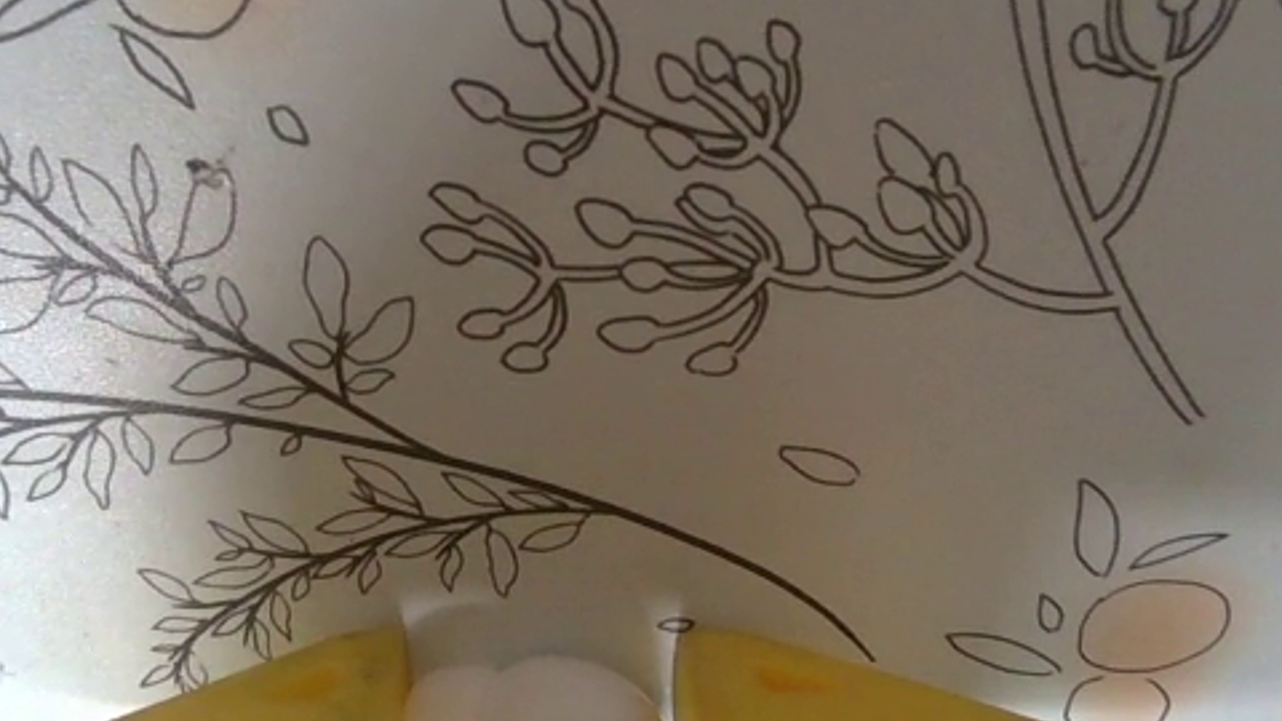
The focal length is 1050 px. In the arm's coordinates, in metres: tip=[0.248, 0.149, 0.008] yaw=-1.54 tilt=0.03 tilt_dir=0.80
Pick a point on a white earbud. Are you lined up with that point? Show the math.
White earbud: at (474, 706)
Spot straight below the gripper: (547, 674)
Error right in the picture ≈ -0.006 m
Error up in the picture ≈ 0.002 m
Picture right, in the arm's axes = (cos(yaw), sin(yaw)) = (cos(-1.54), sin(-1.54)) = (0.031, -1.000)
Picture up, in the arm's axes = (-sin(yaw), cos(yaw)) = (1.000, 0.031)
Move = error right × picture right + error up × picture up = -0.006 × (0.031, -1.000) + 0.002 × (1.000, 0.031) = (0.002, 0.006) m
Goal = tip + move = (0.248, 0.149) + (0.002, 0.006) = (0.250, 0.155) m
Length of the move = √(0.002² + 0.006²) = 0.006 m
Lined up (within 0.02 m)? 0.006 < 0.02, so yes
